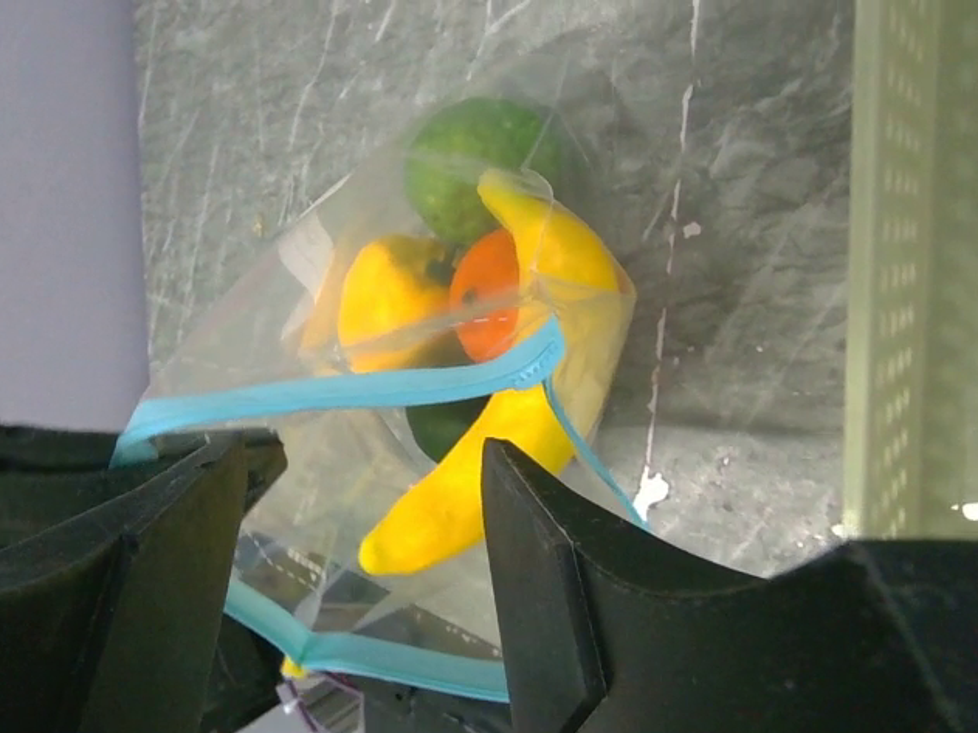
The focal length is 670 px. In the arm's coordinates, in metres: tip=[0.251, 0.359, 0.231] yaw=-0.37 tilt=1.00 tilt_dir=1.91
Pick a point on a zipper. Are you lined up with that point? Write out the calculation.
Zipper: pixel (399, 388)
Spot straight below the gripper: (727, 351)
Error right in the picture: about -0.012 m
Error up in the picture: about 0.009 m (as if seen from straight overhead; perspective puts the point's pixel below the landing spot)
Picture right, in the arm's axes = (cos(yaw), sin(yaw)) = (cos(-0.37), sin(-0.37)) = (0.932, -0.362)
Picture up, in the arm's axes = (-sin(yaw), cos(yaw)) = (0.362, 0.932)
Move = error right * picture right + error up * picture up = -0.012 * (0.932, -0.362) + 0.009 * (0.362, 0.932) = (-0.008, 0.013) m
Target = tip + move = (0.251, 0.359) + (-0.008, 0.013) = (0.243, 0.372) m
Length of the move = sqrt((-0.008)^2 + 0.013^2) = 0.015 m
Lined up (within 0.02 m)? 0.015 < 0.02, so yes
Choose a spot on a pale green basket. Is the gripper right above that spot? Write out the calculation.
Pale green basket: pixel (941, 251)
Spot straight below the gripper: (727, 351)
Error right in the picture: about 0.070 m
Error up in the picture: about 0.044 m
Picture right, in the arm's axes = (cos(yaw), sin(yaw)) = (cos(-0.37), sin(-0.37)) = (0.932, -0.362)
Picture up, in the arm's axes = (-sin(yaw), cos(yaw)) = (0.362, 0.932)
Move = error right * picture right + error up * picture up = 0.070 * (0.932, -0.362) + 0.044 * (0.362, 0.932) = (0.081, 0.016) m
Target = tip + move = (0.251, 0.359) + (0.081, 0.016) = (0.332, 0.375) m
Length of the move = sqrt(0.081^2 + 0.016^2) = 0.083 m
Lined up (within 0.02 m)? 0.083 >= 0.02, so no
